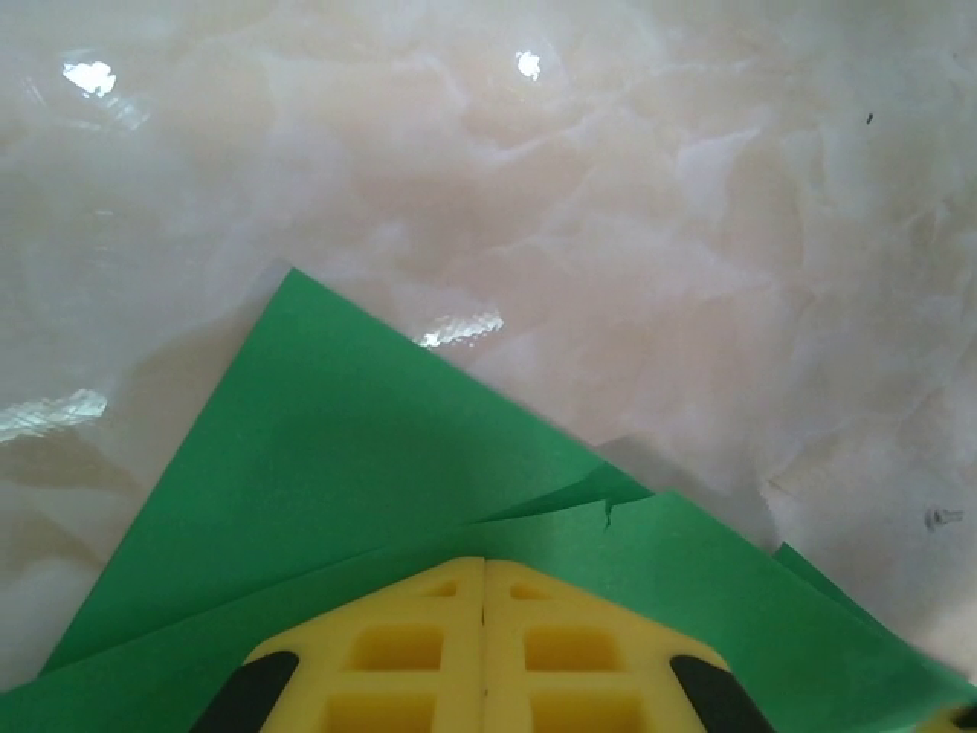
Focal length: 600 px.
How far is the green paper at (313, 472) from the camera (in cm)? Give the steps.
Actual size: about 3.7 cm
Endpoints: (265, 311), (340, 560)
Apparent size = sqrt((340 - 265)^2 + (560 - 311)^2) = 260 px
Distance = focal length * actual size / apparent size = 600 * 3.7 / 260 = 8.5 cm
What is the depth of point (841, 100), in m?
0.122
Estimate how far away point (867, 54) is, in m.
0.125
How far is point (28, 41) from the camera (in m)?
0.069
